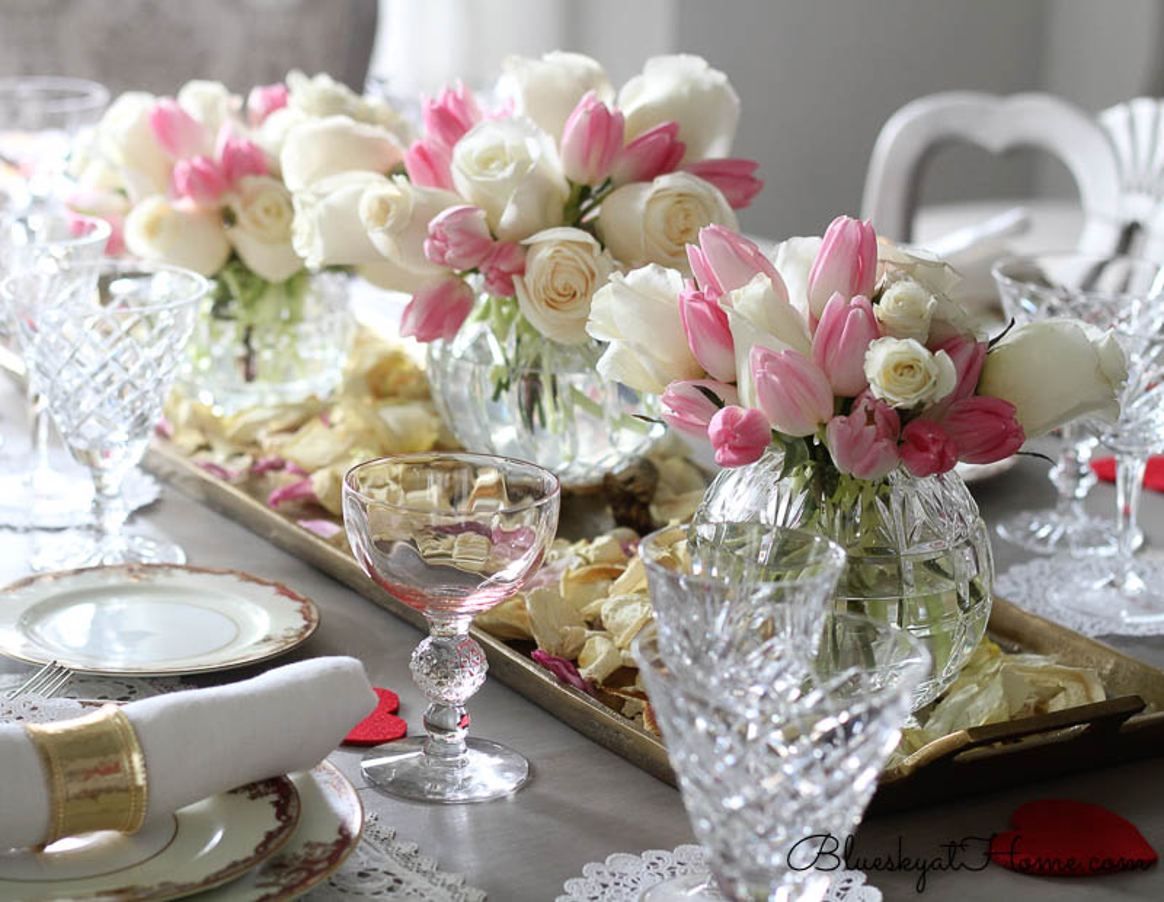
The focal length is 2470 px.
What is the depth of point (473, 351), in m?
1.418
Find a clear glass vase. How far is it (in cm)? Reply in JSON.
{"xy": [882, 547], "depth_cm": 108.3}
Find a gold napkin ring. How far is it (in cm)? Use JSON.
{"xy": [92, 773], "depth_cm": 94.3}
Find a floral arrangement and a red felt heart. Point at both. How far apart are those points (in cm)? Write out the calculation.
Floral arrangement: at (841, 357), depth ≈ 103.5 cm
Red felt heart: at (1070, 841), depth ≈ 102.1 cm
Gap across the image ≈ 22.1 cm
Depth gap = 103.5 - 102.1 = 1.4 cm
Straight-line distance = sqrt(gap across the image^2 + depth gap^2) = sqrt(22.1^2 + 1.4^2) = 22.1 cm
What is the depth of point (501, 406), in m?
1.418
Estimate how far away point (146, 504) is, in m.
1.444
